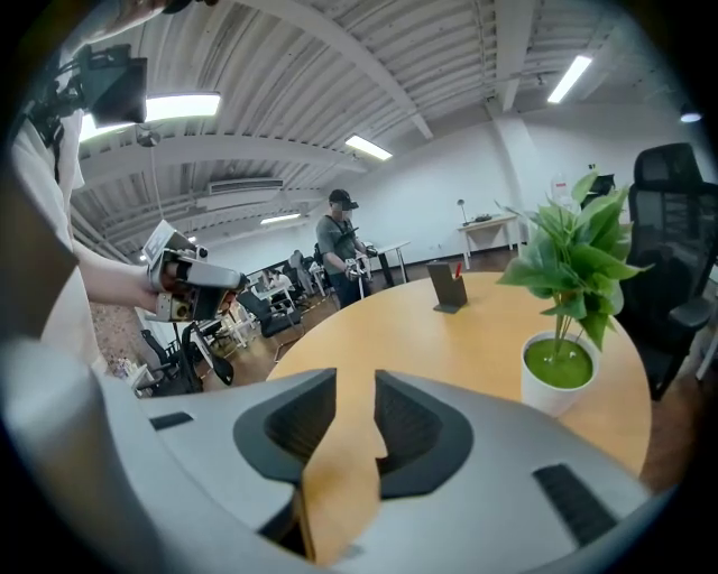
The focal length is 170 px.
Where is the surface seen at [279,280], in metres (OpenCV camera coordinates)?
(-1.710, -0.082, 3.539)

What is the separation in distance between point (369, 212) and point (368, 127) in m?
2.083

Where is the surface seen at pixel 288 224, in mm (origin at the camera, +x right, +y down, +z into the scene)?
(-2329, -2036, 5346)

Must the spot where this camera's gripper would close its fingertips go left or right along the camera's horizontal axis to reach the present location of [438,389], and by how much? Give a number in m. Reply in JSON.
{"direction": "right", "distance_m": 0.042}

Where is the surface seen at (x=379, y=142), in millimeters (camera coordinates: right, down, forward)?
(491, -3118, 3061)

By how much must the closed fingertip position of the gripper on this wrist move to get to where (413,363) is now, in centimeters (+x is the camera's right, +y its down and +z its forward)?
(13.6, 13.0, 25.3)

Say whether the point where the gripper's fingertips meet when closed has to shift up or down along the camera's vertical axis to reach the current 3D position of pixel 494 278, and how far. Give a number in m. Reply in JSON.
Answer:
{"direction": "up", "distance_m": 0.077}

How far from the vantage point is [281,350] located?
2316 mm

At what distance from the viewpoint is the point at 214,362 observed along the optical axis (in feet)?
4.248

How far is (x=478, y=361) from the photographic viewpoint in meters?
0.285

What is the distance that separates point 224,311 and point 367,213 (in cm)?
450.9

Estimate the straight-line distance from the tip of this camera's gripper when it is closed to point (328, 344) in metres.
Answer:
0.506

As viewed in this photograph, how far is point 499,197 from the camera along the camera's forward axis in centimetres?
254.9

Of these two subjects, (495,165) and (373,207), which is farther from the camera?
(373,207)

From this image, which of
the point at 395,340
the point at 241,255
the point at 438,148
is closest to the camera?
the point at 395,340

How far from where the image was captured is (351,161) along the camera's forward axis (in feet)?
10.841

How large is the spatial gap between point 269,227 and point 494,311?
227.03 inches

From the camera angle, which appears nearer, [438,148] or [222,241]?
[438,148]

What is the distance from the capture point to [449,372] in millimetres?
294

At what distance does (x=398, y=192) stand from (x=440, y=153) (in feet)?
4.160

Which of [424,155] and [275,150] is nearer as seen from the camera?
[275,150]

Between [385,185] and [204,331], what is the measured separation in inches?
216.21

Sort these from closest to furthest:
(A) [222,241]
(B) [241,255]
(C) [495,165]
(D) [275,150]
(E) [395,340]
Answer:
(E) [395,340] → (D) [275,150] → (C) [495,165] → (A) [222,241] → (B) [241,255]

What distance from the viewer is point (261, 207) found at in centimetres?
429.9

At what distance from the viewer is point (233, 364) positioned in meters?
2.270

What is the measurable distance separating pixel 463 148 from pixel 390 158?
5.298 ft

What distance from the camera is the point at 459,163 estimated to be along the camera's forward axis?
105.78 inches
